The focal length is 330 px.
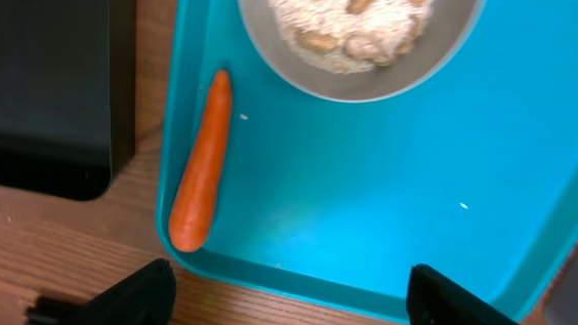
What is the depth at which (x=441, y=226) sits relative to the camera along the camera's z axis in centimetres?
25.5

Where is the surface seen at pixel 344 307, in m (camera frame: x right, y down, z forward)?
(0.046, 0.119, 0.274)

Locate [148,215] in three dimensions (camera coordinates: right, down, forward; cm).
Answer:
(-11.7, 4.4, 27.6)

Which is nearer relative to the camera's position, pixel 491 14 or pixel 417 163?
pixel 491 14

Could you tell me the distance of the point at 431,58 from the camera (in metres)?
0.18

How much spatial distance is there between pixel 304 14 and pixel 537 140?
18.1 centimetres

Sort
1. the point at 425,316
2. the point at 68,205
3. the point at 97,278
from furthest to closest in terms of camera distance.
the point at 97,278
the point at 68,205
the point at 425,316

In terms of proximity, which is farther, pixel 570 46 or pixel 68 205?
pixel 68 205

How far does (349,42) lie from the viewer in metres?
0.20

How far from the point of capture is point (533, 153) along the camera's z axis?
230 mm

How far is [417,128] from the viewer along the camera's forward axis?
231 mm

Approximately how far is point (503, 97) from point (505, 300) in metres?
0.17

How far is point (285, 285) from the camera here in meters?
0.28

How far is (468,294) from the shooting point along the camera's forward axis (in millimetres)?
73

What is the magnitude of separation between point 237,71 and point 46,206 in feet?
0.67

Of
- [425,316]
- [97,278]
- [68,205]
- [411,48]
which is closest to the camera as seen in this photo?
[425,316]

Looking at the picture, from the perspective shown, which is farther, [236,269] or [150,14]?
[236,269]

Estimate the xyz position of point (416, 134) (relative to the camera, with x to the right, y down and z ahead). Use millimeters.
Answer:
(89, -19, 232)

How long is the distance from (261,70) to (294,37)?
1.31 inches

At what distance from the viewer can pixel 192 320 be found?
12.32 inches

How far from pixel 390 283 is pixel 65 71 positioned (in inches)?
11.81

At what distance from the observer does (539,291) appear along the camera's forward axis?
0.25 m

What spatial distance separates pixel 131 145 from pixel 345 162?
0.16 metres
